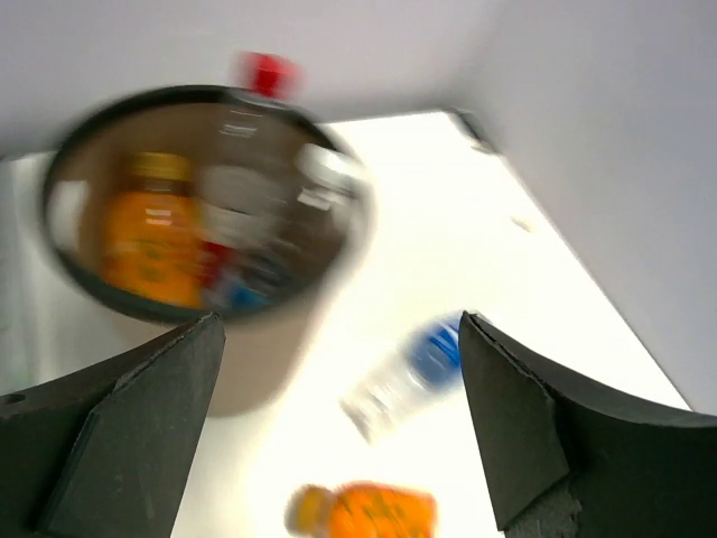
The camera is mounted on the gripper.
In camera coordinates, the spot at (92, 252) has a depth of 28 cm.
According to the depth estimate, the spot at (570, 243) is 67 cm from the camera.
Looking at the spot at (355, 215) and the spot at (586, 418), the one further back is the spot at (355, 215).
